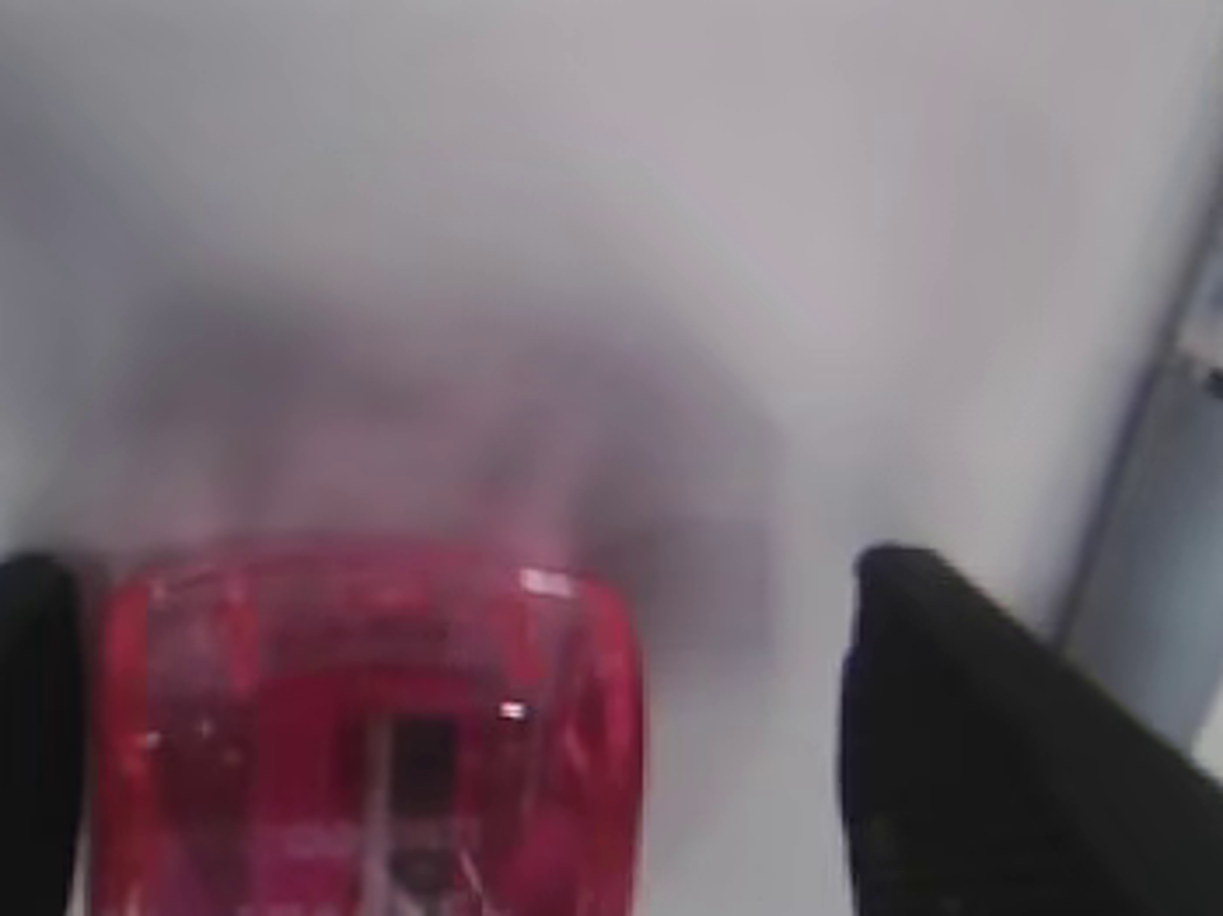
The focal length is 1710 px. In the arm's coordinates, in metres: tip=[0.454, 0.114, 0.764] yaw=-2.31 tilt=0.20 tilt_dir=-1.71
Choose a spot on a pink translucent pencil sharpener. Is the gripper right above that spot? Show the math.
Pink translucent pencil sharpener: pixel (365, 819)
Where the gripper would land: (460, 675)
Gap right in the image: about -0.008 m
Gap up in the image: about -0.003 m
Image right, in the arm's axes = (cos(yaw), sin(yaw)) = (cos(-2.31), sin(-2.31)) = (-0.674, -0.739)
Image up, in the arm's axes = (-sin(yaw), cos(yaw)) = (0.739, -0.674)
Move = gap right * image right + gap up * image up = -0.008 * (-0.674, -0.739) + (-0.003) * (0.739, -0.674) = (0.003, 0.008) m
Goal = tip + move = (0.454, 0.114) + (0.003, 0.008) = (0.457, 0.122) m
Distance to move = sqrt(0.003^2 + 0.008^2) = 0.009 m
Lined up (within 0.02 m)? 0.009 < 0.02, so yes
